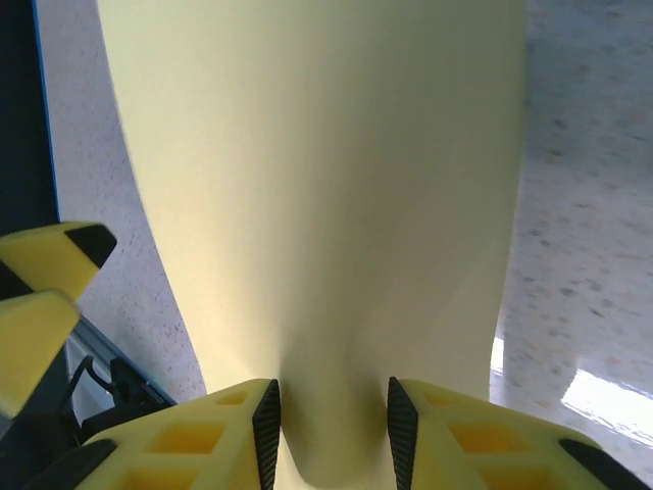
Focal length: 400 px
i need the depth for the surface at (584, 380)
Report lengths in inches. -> 6.3
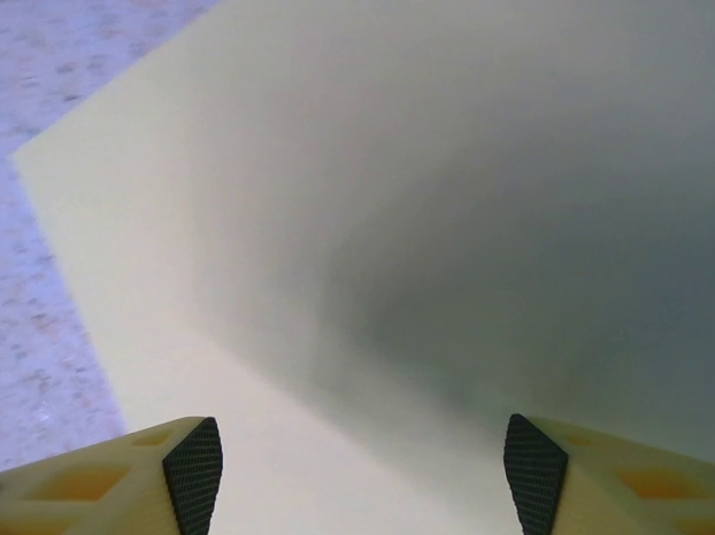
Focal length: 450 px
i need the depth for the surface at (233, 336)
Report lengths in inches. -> 4.8
